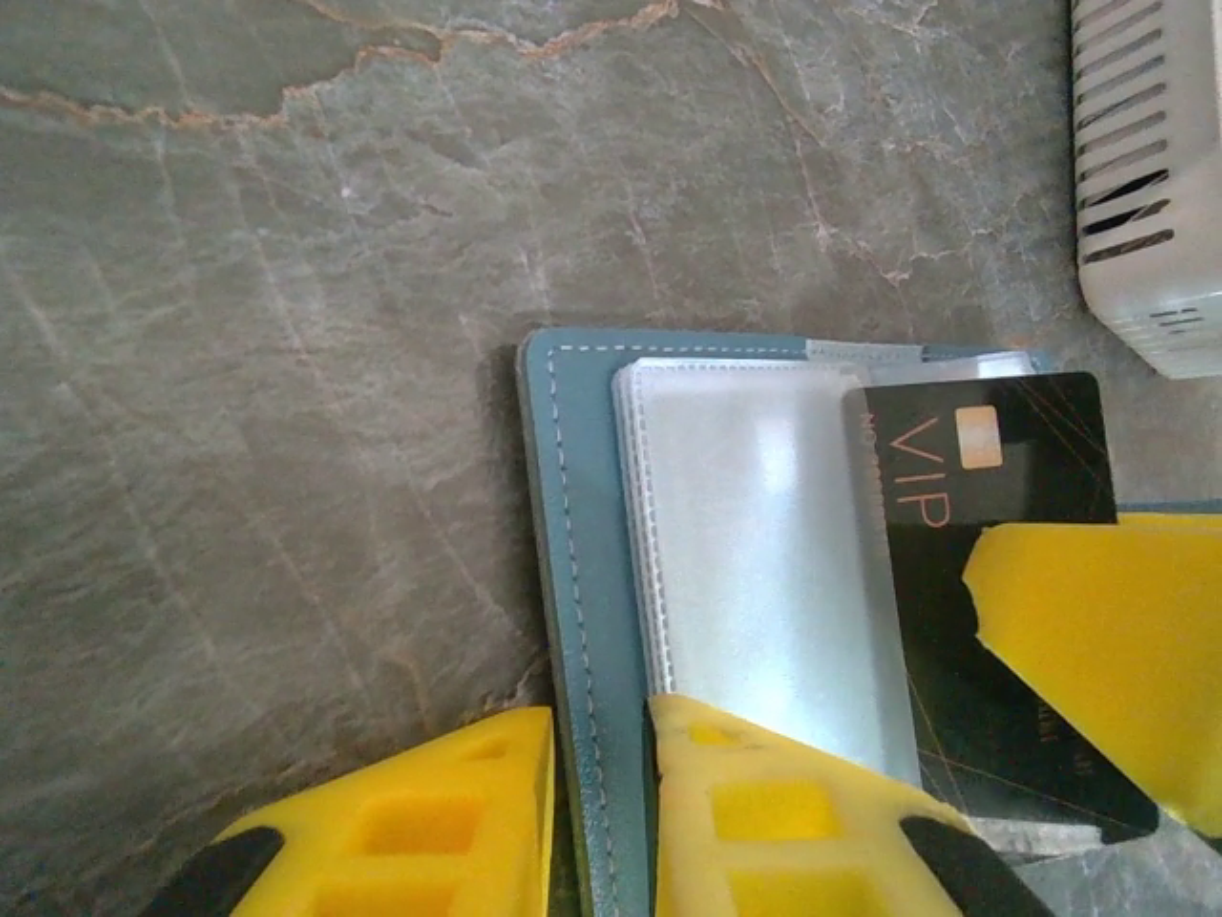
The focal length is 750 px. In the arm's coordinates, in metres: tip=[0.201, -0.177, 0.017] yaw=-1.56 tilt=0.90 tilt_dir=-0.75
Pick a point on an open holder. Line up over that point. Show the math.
Open holder: at (573, 554)
Where the gripper would land: (591, 733)
Gap right in the image ~ -0.003 m
Gap up in the image ~ 0.023 m
Image right, in the arm's axes = (cos(yaw), sin(yaw)) = (cos(-1.56), sin(-1.56)) = (0.011, -1.000)
Image up, in the arm's axes = (-sin(yaw), cos(yaw)) = (1.000, 0.011)
Move = gap right * image right + gap up * image up = -0.003 * (0.011, -1.000) + 0.023 * (1.000, 0.011) = (0.023, 0.003) m
Target = tip + move = (0.201, -0.177) + (0.023, 0.003) = (0.224, -0.174) m
Distance to move = sqrt(0.023**2 + 0.003**2) = 0.023 m
Lined up already (within 0.02 m)? 0.023 >= 0.02, so no
